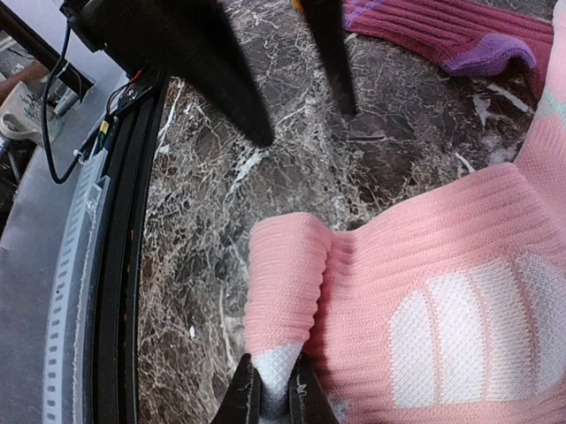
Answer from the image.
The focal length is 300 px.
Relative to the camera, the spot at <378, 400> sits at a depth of 7.7 cm.
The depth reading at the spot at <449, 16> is 13.5 cm.
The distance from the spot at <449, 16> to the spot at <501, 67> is 6.3 cm.
